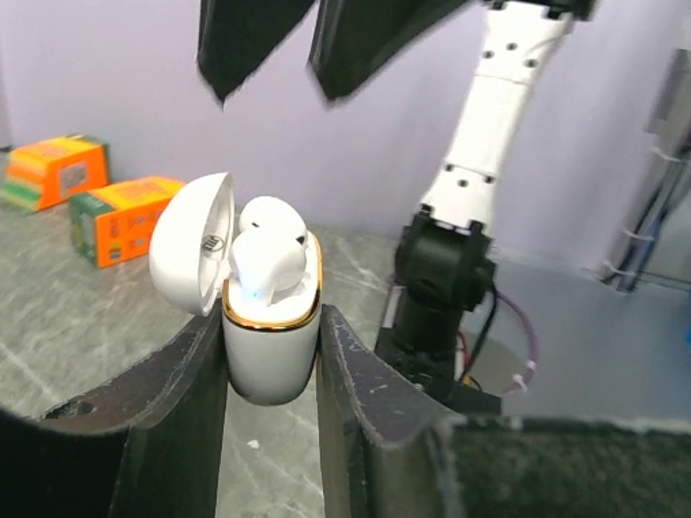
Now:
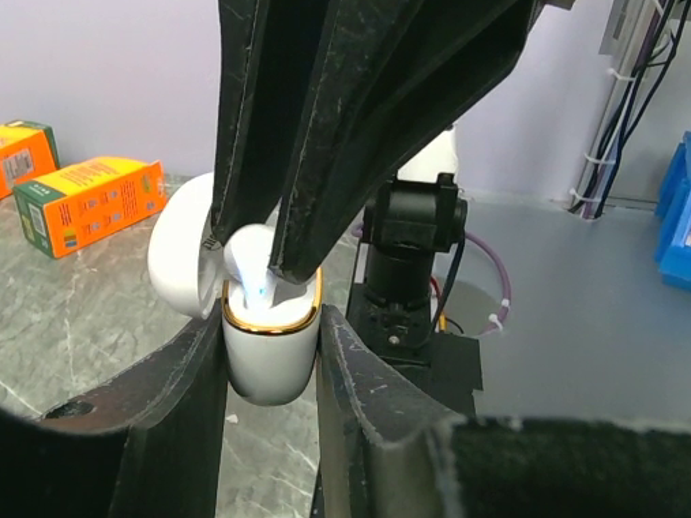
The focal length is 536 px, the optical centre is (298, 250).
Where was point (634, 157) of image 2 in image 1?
[673, 236]
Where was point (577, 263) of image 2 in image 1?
[606, 335]
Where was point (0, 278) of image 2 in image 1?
[45, 281]
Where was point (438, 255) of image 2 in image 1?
[467, 311]
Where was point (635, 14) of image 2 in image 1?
[686, 99]
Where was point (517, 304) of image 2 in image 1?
[543, 368]
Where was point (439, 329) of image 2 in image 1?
[463, 384]
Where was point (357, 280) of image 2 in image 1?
[386, 324]
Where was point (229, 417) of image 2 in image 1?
[250, 441]
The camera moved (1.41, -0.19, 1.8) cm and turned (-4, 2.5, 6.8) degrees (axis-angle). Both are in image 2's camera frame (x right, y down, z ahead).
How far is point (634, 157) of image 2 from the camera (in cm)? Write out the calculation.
Match in image 1: (673, 236)
Lens distortion: small
Without the rotation = (673, 236) rotated by (4, -2.5, -6.8) degrees = (635, 157)
Disparity in x = 635 - 634 = 1 px, too small to triangulate
Depth ≈ 72.8 cm
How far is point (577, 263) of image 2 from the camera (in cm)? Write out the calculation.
Match in image 1: (606, 335)
Lens distortion: small
Without the rotation = (606, 335) rotated by (4, -2.5, -6.8) degrees = (579, 261)
Disparity in x = 579 - 577 = 2 px, too small to triangulate
Depth ≈ 62.0 cm
